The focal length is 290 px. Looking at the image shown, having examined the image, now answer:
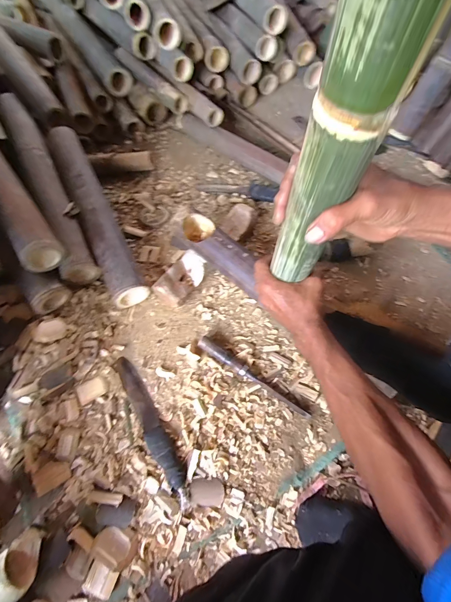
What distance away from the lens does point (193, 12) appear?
974 millimetres

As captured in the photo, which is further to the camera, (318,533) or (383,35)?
(318,533)

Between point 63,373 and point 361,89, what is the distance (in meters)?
0.611

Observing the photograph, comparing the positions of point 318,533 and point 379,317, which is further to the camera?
point 379,317

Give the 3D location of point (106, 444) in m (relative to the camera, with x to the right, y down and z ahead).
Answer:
(-0.209, 0.250, 0.505)

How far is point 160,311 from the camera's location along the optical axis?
62.6 centimetres

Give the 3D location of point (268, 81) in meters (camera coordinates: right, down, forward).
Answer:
(0.141, -0.712, 0.941)

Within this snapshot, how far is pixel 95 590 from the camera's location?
41.3 cm

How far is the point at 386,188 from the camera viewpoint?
27.0cm

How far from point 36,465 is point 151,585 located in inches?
10.15

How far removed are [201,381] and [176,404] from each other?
6.0 cm

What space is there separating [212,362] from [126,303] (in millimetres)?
223

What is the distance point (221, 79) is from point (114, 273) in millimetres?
735

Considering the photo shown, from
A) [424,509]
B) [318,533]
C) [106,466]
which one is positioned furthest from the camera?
[106,466]

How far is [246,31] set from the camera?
0.882 metres

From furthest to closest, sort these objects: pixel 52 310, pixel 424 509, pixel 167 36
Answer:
pixel 167 36, pixel 52 310, pixel 424 509

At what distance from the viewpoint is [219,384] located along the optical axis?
0.543 meters

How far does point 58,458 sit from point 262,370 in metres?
0.386

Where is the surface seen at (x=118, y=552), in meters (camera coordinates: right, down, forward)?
(-0.156, 0.367, 0.422)

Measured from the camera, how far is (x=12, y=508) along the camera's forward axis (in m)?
0.434

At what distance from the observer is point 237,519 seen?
45.4cm

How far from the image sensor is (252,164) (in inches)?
30.67

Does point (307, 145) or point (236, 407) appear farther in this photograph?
point (236, 407)
